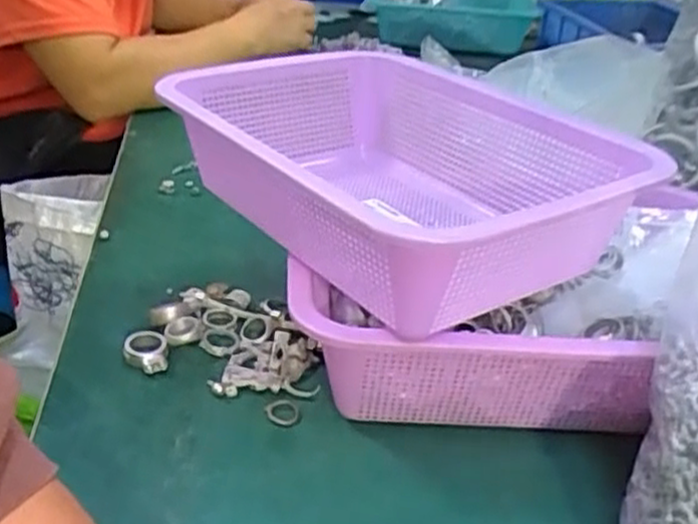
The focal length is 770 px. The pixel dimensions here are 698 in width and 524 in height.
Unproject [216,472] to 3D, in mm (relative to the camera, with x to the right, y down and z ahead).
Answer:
(-69, 109, 395)

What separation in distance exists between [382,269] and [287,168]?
6.5 centimetres

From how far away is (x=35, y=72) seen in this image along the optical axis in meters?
0.840

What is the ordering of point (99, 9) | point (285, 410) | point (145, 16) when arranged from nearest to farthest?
point (285, 410) → point (99, 9) → point (145, 16)

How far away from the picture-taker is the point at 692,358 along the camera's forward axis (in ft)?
1.138

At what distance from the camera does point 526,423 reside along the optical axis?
44.0 cm

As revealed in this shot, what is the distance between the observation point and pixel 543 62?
900 mm

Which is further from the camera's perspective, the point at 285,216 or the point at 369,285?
the point at 285,216

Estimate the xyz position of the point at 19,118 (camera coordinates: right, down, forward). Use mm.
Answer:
(-387, -168, 886)

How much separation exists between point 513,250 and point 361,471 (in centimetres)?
15.2

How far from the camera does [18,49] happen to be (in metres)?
0.831

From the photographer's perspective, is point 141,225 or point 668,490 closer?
point 668,490

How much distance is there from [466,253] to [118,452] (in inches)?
8.47

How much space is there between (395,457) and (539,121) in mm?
213

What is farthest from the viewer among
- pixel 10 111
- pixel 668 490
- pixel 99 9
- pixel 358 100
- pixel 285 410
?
pixel 10 111

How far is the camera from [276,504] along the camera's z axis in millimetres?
383

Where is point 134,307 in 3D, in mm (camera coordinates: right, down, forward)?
(-142, 30, 504)

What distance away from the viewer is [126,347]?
0.462 m

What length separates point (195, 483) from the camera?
387 mm

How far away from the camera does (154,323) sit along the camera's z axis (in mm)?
481

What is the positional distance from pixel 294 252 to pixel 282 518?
0.138 metres

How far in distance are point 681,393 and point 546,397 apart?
0.329 feet

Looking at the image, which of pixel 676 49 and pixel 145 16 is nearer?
pixel 676 49
